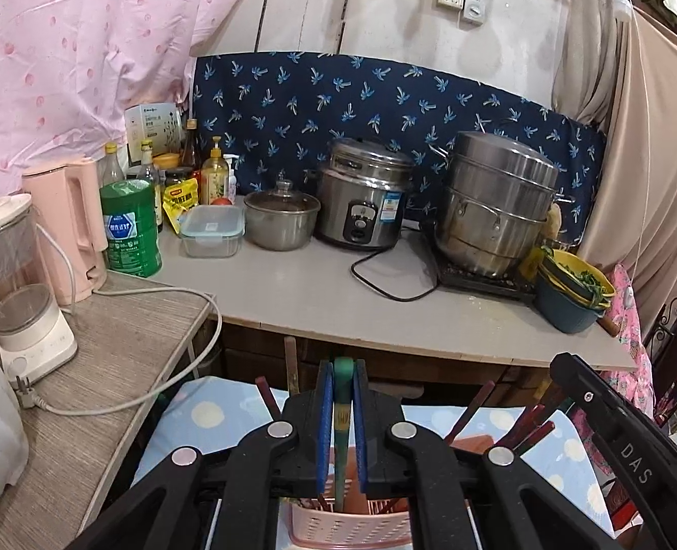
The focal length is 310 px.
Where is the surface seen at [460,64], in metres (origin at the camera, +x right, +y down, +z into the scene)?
(0.414, -0.730, 0.845)

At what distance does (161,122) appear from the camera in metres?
0.777

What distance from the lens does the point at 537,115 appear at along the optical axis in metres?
0.795

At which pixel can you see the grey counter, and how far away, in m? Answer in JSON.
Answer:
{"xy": [320, 303], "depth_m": 0.592}

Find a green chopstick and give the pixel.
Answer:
[341,445]

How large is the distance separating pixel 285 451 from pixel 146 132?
3.112ft

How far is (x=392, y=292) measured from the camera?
26.21 inches

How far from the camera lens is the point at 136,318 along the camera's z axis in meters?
0.423

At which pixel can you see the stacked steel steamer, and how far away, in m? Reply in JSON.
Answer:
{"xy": [494, 201], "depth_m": 0.609}

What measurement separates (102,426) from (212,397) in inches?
6.99

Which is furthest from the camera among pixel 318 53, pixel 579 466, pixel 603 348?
pixel 318 53

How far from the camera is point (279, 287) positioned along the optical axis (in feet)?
2.025

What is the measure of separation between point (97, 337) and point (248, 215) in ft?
1.489

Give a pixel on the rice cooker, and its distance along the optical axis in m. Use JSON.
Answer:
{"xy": [361, 195], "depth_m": 0.719}

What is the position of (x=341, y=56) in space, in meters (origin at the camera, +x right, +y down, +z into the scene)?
(0.006, -0.662, 0.784)

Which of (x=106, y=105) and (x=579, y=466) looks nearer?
(x=579, y=466)

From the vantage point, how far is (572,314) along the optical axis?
59.5cm

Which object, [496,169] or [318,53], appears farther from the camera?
[318,53]

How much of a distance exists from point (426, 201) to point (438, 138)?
231 millimetres

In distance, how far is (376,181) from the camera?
0.711 meters

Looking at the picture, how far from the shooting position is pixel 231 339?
68.2 centimetres

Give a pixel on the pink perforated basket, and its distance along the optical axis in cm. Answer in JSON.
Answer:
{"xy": [352, 529], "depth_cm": 20.4}
